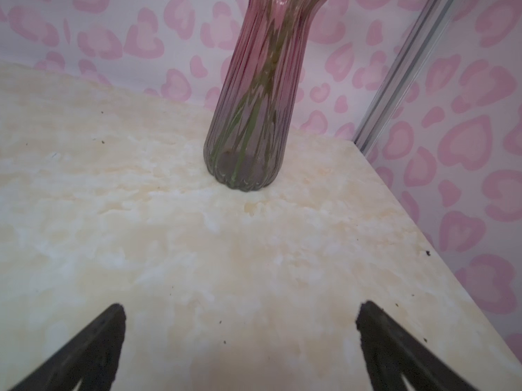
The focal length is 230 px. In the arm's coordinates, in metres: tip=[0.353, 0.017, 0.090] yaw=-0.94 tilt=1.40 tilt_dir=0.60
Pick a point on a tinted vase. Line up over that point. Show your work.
Tinted vase: at (245, 142)
Going straight down, the gripper lands at: (209, 385)
Offset right in the image ≈ 0.014 m
Offset up in the image ≈ 0.183 m
Image right, in the arm's axes = (cos(yaw), sin(yaw)) = (cos(-0.94), sin(-0.94)) = (0.590, -0.808)
Image up, in the arm's axes = (-sin(yaw), cos(yaw)) = (0.808, 0.590)
Move = offset right * image right + offset up * image up = 0.014 * (0.590, -0.808) + 0.183 * (0.808, 0.590) = (0.156, 0.097) m
Goal = tip + move = (0.353, 0.017) + (0.156, 0.097) = (0.509, 0.114) m
Distance to move = sqrt(0.156^2 + 0.097^2) = 0.184 m
Lined up before the move (within 0.02 m)? 0.184 >= 0.02, so no
